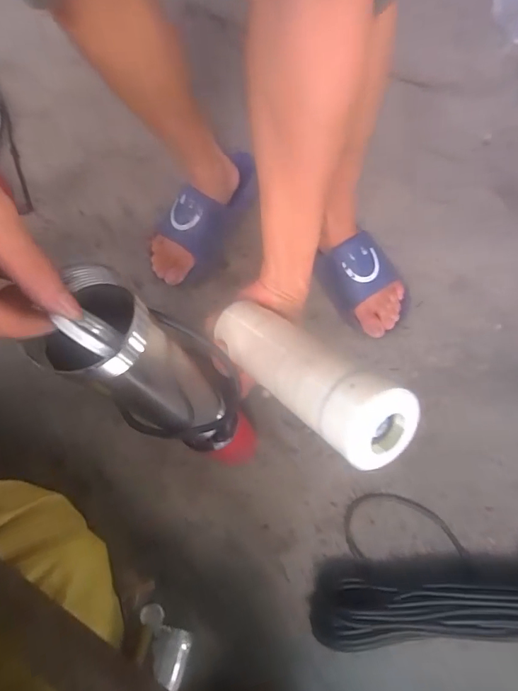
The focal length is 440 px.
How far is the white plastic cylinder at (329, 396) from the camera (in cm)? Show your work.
Edges: (213, 330), (410, 443)
Real span ≈ 19.1 cm
Span in the image = √((410 − 213)² + (443 − 330)²) = 227 px
Depth = focal length × real span ÷ span in the image = 440 × 19.1 ÷ 227 = 37.0 cm
